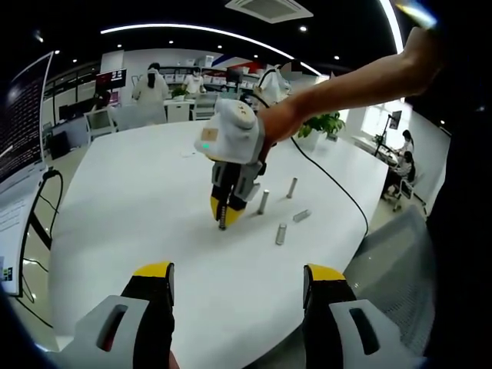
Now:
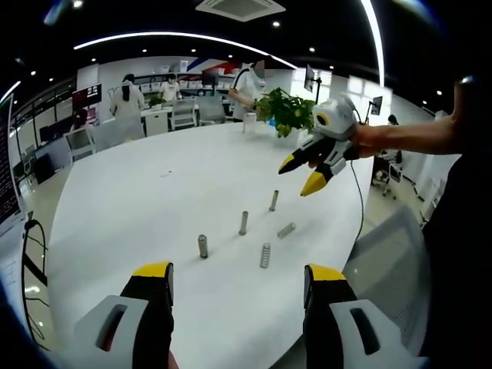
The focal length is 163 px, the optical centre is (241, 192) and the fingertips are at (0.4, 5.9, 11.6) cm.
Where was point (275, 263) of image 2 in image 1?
[290, 242]
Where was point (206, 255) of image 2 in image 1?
[224, 227]
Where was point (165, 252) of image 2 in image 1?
[179, 227]
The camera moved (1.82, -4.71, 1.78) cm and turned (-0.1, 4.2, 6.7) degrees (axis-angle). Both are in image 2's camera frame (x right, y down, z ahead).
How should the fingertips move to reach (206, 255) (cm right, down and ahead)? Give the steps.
In image 1: (224, 227)
Lens distortion: too large to triangulate
Estimated depth ≈ 27.8 cm
Right of the camera ≈ -6.5 cm
Down from the camera ≈ 11.7 cm
From the fingertips = (right, down, depth) − fingertips = (-6.5, 11.7, 27.8) − (0.4, 5.9, 11.6) = (-6.9, 5.8, 16.2) cm
If I closed now, would that point be between the fingertips? no
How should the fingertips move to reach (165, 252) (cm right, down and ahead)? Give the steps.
In image 1: (179, 227)
Lens distortion: too large to triangulate
Estimated depth ≈ 27.7 cm
Right of the camera ≈ -14.8 cm
Down from the camera ≈ 11.8 cm
From the fingertips = (right, down, depth) − fingertips = (-14.8, 11.8, 27.7) − (0.4, 5.9, 11.6) = (-15.2, 5.9, 16.1) cm
If I closed now, would that point be between the fingertips? no
